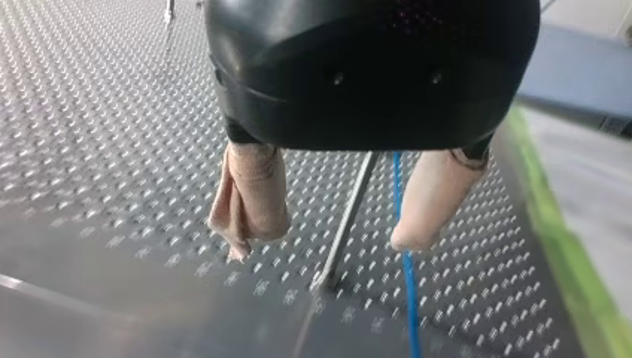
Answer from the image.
From where this photo was taken, how far away is the point at (29, 93)? Roughly is fine.
0.42 m
How far into the scene is the point at (5, 300), counting from the camera? Roughly is fine.
0.24 m
Guess how far the point at (368, 212) is from the lens. Roughly is fine.
0.40 m
depth from camera for the point at (173, 261)
Roughly is fine.
0.29 m
Give me the depth of the point at (541, 331). Roughly is fine.
0.33 m
